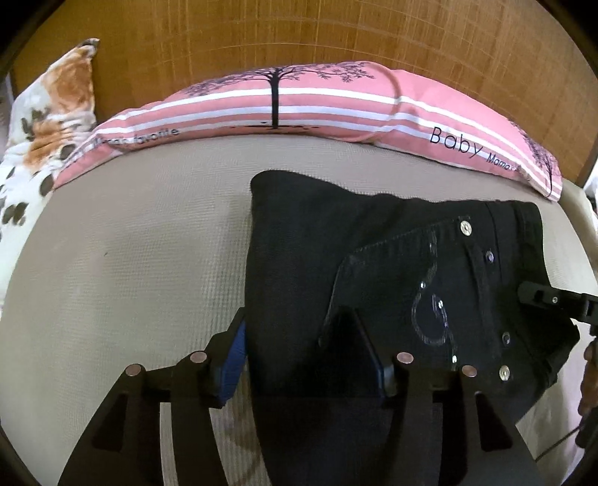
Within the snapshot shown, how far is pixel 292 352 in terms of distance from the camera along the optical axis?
0.103 m

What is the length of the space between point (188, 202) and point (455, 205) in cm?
22.5

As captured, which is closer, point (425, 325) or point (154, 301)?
point (425, 325)

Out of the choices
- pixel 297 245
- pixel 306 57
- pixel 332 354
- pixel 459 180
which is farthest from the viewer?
pixel 306 57

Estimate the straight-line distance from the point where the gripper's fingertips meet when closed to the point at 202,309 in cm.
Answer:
6.7

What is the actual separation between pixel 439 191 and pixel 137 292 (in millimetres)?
316

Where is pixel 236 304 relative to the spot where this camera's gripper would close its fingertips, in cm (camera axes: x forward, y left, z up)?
(1.6, 4.2, 0.0)

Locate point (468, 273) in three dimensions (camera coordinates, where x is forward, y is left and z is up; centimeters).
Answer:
(12.4, -11.3, -1.4)

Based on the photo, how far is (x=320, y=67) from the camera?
0.713 ft

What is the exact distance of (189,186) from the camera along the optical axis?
0.204m

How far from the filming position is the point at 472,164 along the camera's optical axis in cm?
25.1

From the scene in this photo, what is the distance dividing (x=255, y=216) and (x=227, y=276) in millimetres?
51

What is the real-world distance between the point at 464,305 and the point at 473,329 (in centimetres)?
1.8

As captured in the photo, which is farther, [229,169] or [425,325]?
[229,169]

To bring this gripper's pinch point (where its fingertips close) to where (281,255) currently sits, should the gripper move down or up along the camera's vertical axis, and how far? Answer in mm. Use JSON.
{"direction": "up", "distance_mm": 33}

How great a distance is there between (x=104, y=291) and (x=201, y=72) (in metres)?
0.403

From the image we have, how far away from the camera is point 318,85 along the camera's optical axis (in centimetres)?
20.7

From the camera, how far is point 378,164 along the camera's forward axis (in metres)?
0.239

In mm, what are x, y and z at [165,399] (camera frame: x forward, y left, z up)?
(62, 51, -56)

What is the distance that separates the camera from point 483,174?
0.270 metres

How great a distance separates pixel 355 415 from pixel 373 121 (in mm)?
272

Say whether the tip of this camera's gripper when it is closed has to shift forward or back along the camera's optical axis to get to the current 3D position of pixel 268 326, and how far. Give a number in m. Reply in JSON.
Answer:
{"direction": "back", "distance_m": 0.025}

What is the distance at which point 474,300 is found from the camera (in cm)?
11.8

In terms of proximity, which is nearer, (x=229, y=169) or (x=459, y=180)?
(x=229, y=169)

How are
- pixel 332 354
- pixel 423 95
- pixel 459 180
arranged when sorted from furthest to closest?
pixel 459 180 > pixel 423 95 > pixel 332 354

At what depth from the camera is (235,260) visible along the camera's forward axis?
0.164m

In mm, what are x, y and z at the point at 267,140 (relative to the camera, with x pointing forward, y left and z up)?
(249, 38, 132)
